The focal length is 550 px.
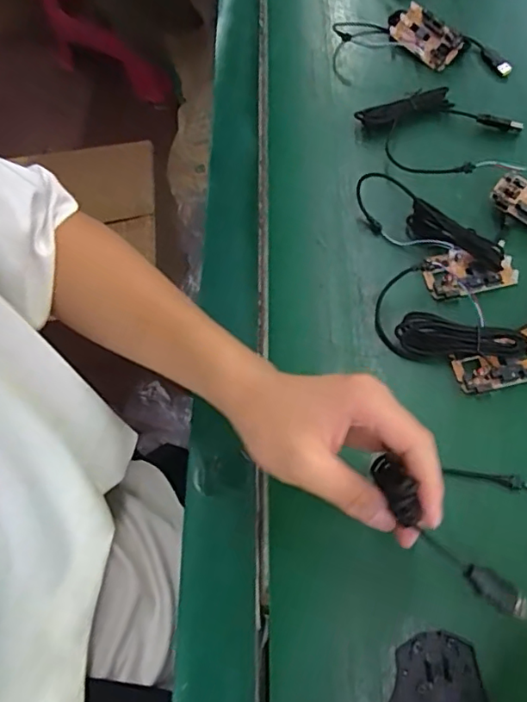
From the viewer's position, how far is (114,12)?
5.421ft

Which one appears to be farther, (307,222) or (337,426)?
(307,222)

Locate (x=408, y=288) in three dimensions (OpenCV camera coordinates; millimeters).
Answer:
(133, -57, 472)

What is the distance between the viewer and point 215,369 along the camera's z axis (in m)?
0.353

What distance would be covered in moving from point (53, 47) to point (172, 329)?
1938mm

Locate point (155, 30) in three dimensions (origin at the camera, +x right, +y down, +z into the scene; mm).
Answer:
(-296, -930, 1600)

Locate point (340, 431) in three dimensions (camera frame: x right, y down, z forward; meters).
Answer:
(0.045, 0.044, 0.304)

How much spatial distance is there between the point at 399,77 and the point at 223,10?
0.252 meters

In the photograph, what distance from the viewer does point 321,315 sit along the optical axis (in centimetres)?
47.0

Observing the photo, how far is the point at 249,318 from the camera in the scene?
48.1 centimetres

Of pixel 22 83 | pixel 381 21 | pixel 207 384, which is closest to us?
pixel 207 384

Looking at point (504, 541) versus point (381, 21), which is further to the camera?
point (381, 21)

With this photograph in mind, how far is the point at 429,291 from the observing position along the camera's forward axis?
1.523 ft

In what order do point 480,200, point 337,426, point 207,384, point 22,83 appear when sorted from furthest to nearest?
point 22,83 > point 480,200 > point 207,384 > point 337,426

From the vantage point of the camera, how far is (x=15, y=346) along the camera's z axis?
0.354m

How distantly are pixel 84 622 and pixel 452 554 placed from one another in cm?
26.3

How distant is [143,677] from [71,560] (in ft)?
0.444

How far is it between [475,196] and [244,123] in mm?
260

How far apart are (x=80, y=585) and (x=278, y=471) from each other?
0.607 feet

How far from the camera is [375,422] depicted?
0.954ft

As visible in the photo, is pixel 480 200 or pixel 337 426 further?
pixel 480 200

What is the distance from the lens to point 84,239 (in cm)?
41.7

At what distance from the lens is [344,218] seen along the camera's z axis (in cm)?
50.4
